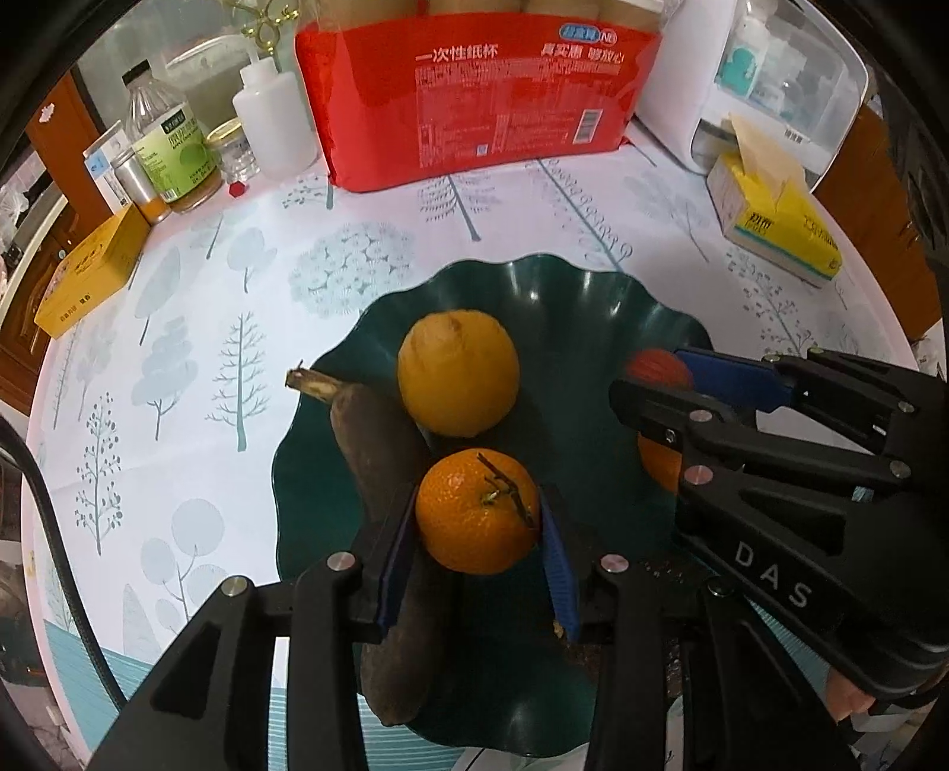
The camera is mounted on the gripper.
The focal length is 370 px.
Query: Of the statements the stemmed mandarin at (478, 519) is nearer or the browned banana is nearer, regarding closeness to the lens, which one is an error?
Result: the browned banana is nearer
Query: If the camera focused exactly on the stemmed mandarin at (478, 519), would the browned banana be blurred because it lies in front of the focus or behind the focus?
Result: behind the focus
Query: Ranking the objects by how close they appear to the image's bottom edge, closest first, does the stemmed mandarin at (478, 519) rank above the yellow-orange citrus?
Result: yes
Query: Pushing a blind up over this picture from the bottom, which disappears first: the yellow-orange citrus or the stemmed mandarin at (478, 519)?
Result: the stemmed mandarin
